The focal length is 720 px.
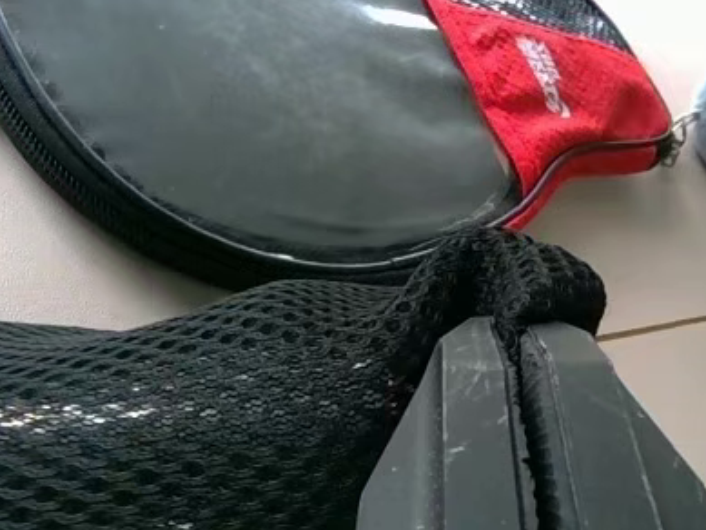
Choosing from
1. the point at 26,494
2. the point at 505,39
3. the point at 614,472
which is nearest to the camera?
the point at 614,472

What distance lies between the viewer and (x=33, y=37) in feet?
0.611

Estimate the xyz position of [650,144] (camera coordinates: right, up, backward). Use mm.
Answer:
(124, 51, -289)

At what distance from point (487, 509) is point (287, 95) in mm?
180

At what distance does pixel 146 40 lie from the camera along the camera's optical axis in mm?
202

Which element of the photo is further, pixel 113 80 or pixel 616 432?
pixel 113 80

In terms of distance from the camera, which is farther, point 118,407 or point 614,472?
point 118,407

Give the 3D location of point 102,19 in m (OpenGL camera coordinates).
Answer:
(-0.064, 0.064, -0.199)

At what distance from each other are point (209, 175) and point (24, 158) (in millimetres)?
43

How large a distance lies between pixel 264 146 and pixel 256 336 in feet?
0.351

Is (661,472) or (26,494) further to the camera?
(26,494)

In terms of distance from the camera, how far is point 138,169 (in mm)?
182

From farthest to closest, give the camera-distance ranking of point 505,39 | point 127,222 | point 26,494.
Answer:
point 505,39
point 127,222
point 26,494

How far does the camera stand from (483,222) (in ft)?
0.758

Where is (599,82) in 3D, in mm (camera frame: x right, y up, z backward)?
(102, 75, -290)

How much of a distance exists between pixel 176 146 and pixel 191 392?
0.103 m

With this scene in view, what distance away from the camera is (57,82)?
0.599 feet

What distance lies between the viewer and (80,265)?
177 mm

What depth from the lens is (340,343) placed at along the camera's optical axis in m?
0.102

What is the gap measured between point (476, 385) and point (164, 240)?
0.129 meters

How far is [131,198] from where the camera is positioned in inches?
7.00

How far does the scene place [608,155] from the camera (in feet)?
0.917

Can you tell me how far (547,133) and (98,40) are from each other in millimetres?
151
